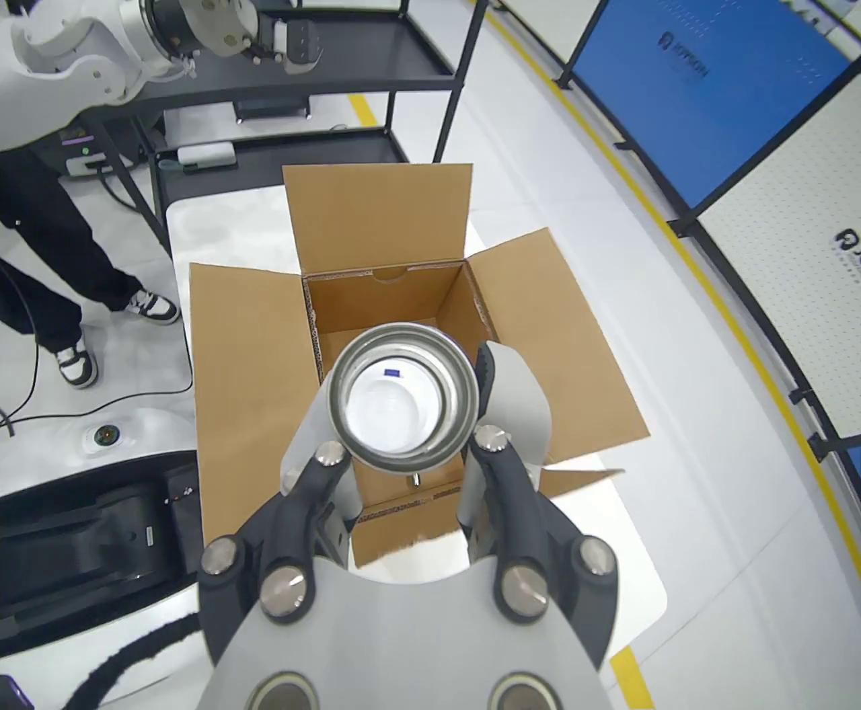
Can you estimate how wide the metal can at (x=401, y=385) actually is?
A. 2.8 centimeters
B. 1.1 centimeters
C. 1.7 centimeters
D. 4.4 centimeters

D

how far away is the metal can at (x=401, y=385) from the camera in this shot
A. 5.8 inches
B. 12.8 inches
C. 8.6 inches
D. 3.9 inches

D

